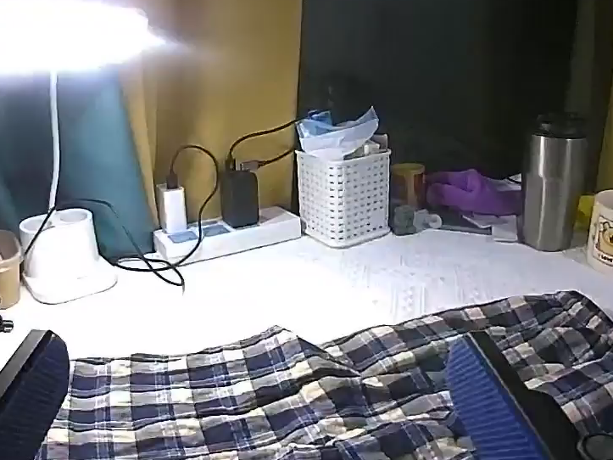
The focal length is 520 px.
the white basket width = 11.8 cm
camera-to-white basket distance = 63.1 cm
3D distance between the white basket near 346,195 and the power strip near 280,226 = 10.0 cm
